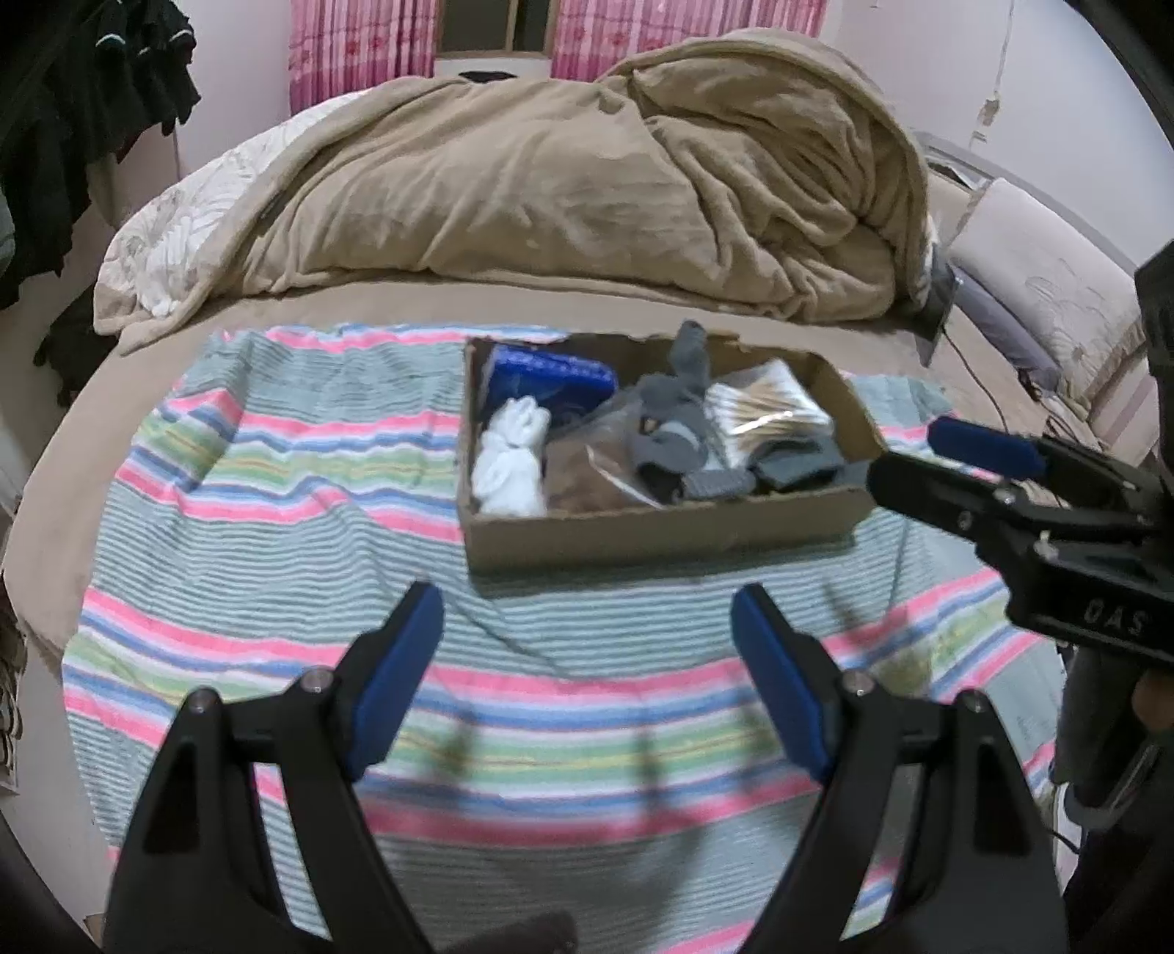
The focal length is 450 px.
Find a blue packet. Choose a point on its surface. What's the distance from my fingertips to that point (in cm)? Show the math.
Where the fingertips would meet: at (582, 591), depth ~ 13.1 cm
Blue packet: at (551, 375), depth ~ 24.9 cm
Forward = object depth - fingertip depth = 24.9 - 13.1 = 11.8 cm
Right of the fingertips ~ -1.7 cm
Down from the fingertips ~ -9.0 cm
Distance = sqrt(forward**2 + right**2 + down**2) = sqrt(11.8**2 + (-1.7)**2 + (-9.0)**2) = 14.9 cm
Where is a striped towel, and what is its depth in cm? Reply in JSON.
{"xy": [279, 470], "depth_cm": 26.9}
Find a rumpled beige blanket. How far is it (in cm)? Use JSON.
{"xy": [573, 184], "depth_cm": 41.7}
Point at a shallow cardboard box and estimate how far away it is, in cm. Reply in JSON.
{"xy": [661, 533], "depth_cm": 21.7}
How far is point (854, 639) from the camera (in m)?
0.24
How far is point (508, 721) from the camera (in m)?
0.20
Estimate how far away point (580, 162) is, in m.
0.41
